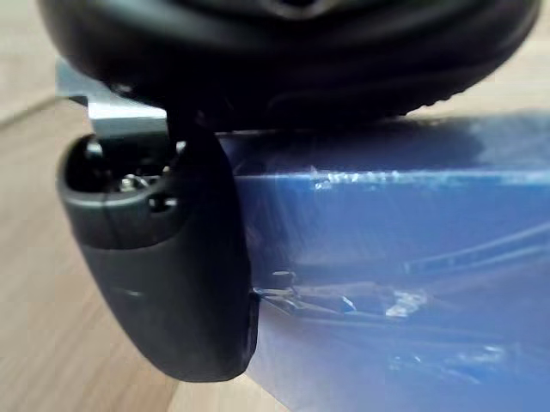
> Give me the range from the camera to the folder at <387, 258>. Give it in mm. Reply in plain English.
Along the camera's viewing axis, the folder at <387, 258> is 75 millimetres out.
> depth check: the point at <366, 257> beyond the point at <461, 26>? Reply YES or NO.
YES.
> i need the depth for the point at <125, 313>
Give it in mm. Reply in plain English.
The image puts the point at <125, 313> at a depth of 61 millimetres.
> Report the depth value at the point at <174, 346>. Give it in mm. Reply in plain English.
The point at <174, 346> sits 66 millimetres from the camera.
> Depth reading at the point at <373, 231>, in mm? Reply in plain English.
The point at <373, 231> sits 70 millimetres from the camera.
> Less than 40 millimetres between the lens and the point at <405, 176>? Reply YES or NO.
NO.
